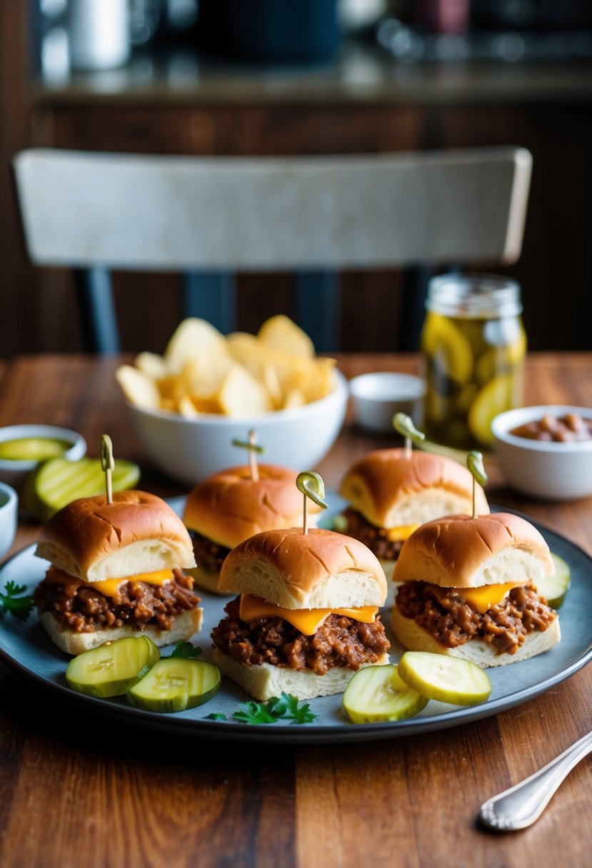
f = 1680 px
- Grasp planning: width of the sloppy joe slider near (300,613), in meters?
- Approximately 0.082m
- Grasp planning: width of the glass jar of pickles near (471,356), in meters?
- Approximately 0.065m
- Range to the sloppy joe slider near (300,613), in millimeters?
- Approximately 803mm
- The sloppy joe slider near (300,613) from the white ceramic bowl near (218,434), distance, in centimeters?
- Approximately 22.1cm
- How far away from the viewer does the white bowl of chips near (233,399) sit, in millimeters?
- Approximately 1021mm
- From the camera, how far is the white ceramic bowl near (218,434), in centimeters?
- Approximately 100.2cm
